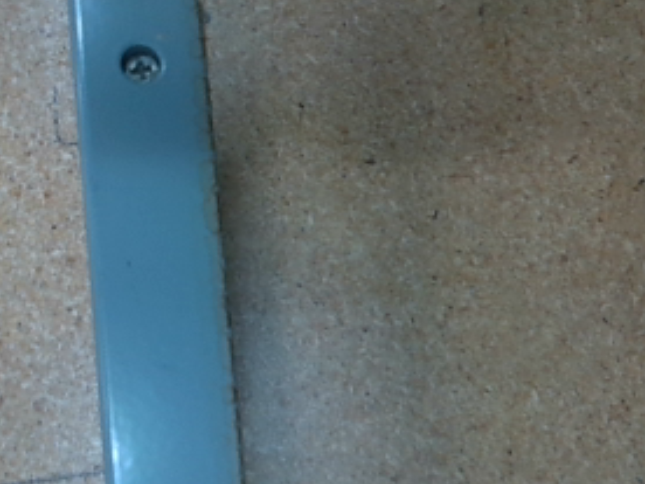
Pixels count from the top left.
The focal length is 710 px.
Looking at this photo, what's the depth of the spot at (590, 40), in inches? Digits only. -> 8.3
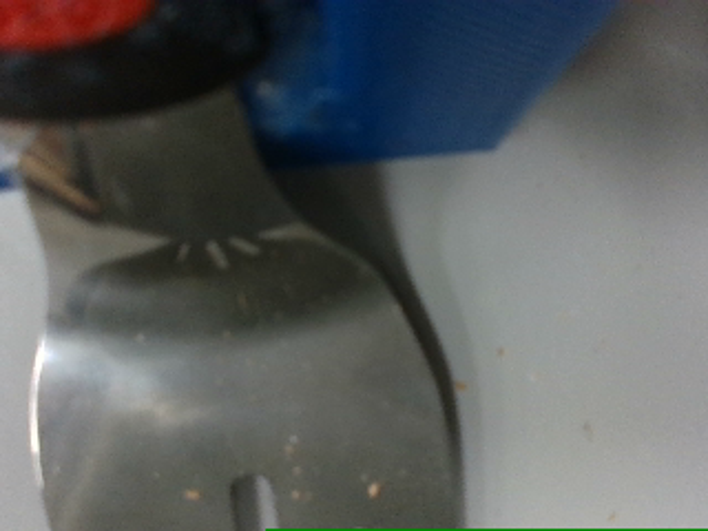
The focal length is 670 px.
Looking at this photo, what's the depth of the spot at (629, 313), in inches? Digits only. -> 2.8
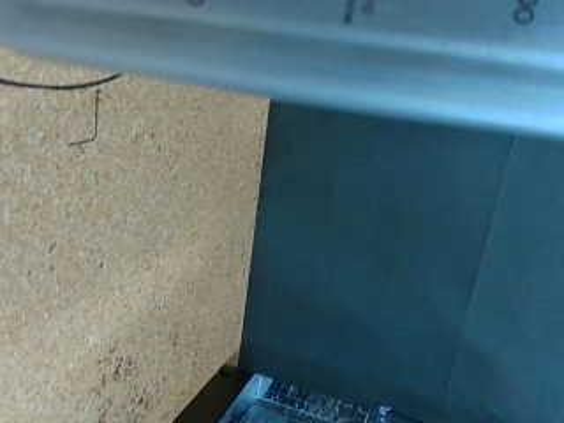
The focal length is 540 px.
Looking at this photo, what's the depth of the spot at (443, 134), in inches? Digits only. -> 16.4
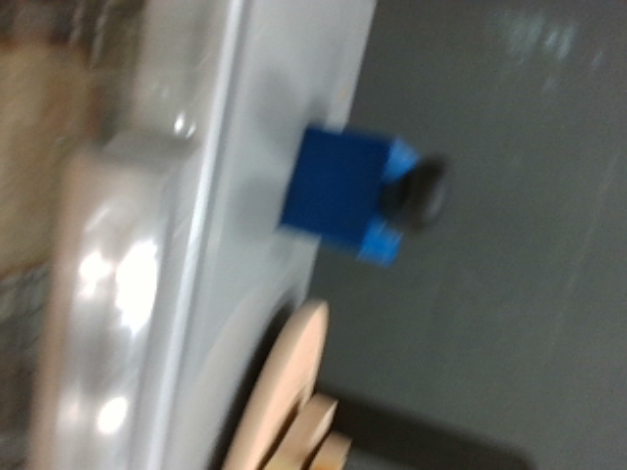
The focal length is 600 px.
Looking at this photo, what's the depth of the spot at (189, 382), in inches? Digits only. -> 7.9
